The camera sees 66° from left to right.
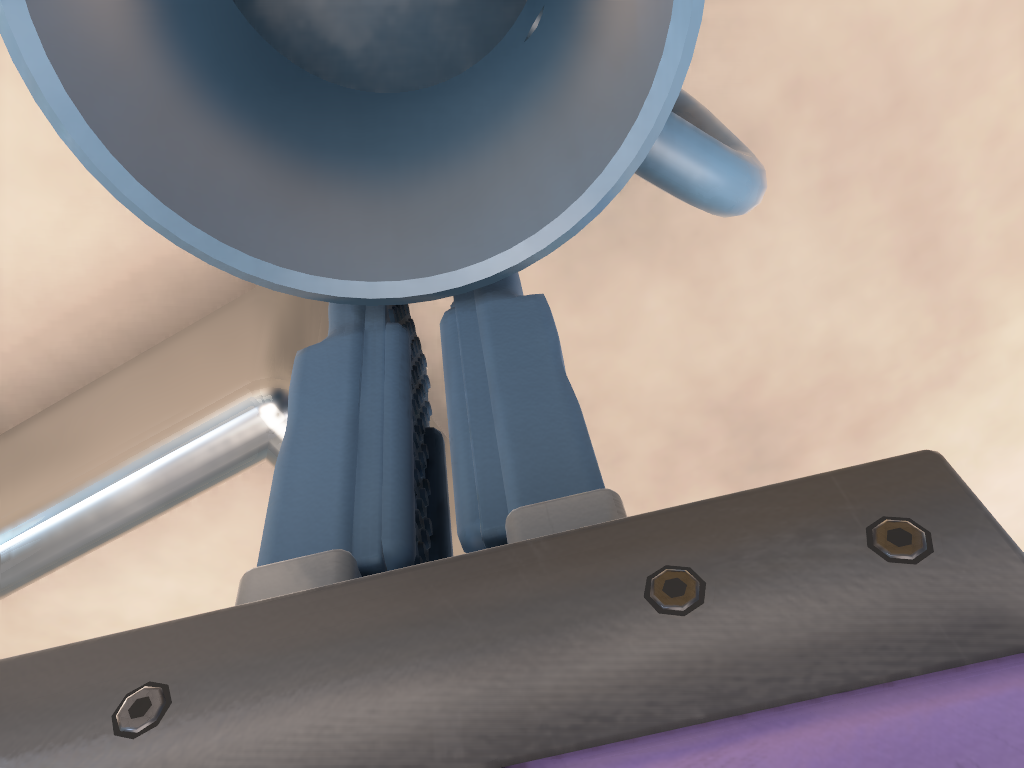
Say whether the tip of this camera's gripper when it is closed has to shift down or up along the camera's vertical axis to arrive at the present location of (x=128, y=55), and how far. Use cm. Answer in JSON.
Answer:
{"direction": "up", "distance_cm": 3.2}

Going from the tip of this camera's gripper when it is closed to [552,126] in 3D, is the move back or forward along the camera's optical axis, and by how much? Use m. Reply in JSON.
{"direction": "back", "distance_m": 0.020}

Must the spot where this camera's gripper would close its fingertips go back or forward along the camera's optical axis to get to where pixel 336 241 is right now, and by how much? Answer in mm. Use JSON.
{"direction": "back", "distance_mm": 28}

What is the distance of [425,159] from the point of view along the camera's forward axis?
0.152 m

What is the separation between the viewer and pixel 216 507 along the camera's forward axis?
0.864ft

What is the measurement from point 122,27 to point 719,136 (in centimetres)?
10.1

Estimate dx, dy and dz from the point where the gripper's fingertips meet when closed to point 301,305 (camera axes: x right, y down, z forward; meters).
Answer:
(-0.039, -0.004, 0.051)

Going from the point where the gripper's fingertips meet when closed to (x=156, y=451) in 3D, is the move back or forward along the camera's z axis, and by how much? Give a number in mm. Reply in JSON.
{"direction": "forward", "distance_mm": 25}

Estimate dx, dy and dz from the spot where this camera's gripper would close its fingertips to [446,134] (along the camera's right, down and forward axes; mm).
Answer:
(2, -34, 7)

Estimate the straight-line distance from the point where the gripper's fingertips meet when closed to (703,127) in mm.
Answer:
62

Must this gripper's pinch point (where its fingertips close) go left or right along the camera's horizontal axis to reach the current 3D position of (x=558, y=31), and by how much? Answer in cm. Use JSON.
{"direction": "right", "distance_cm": 2.4}

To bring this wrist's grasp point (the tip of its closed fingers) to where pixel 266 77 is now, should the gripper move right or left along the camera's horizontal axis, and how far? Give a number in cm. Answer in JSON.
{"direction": "left", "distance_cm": 3.6}

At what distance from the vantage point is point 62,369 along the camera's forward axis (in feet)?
0.740

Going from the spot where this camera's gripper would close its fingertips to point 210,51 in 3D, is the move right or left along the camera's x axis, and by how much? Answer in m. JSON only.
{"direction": "left", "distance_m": 0.041}

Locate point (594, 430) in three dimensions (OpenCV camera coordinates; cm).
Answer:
(2.8, 1.6, 26.3)

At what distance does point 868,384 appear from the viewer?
0.266 meters

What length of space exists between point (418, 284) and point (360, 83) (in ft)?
0.296

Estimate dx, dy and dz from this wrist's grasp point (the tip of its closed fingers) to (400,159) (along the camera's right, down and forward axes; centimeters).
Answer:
(-0.7, -2.8, 0.1)

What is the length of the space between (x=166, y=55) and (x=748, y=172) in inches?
3.80

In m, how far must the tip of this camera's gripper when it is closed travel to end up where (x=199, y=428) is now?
0.065
